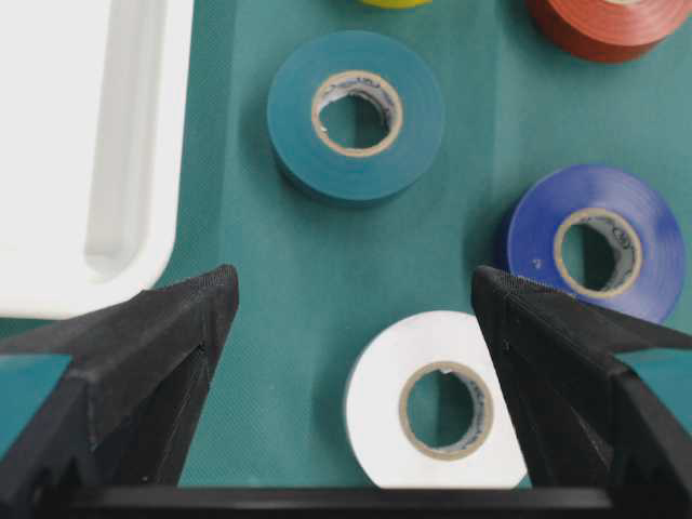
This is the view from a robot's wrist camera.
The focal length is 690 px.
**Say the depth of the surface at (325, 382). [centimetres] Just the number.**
27.6

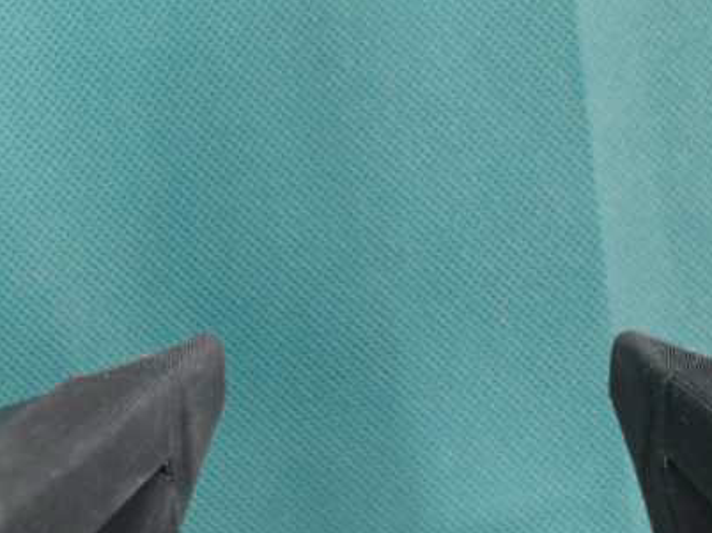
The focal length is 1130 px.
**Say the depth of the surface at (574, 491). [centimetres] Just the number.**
20.5

